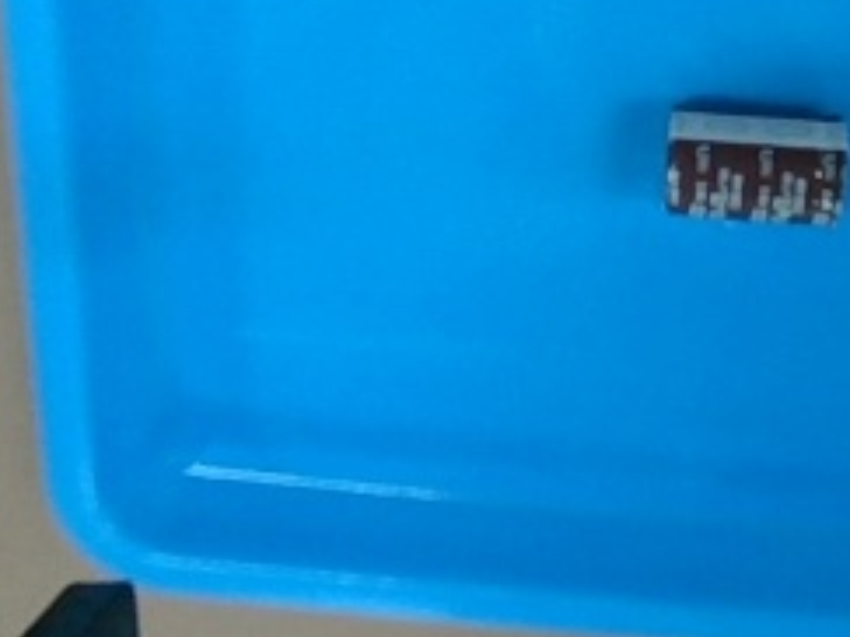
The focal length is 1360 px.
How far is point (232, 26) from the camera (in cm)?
37.0
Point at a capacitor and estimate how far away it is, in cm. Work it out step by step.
Pixel: (757, 173)
Opposite edges: (664, 160), (849, 173)
Span in pixels = sqrt((849 - 664)^2 + (173 - 160)^2) = 185 px
Physical span: about 4.7 cm
Distance = focal length * physical span / span in pixels = 1360 * 4.7 / 185 = 34.6 cm
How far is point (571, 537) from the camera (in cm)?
41.3
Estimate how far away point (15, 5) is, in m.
0.340
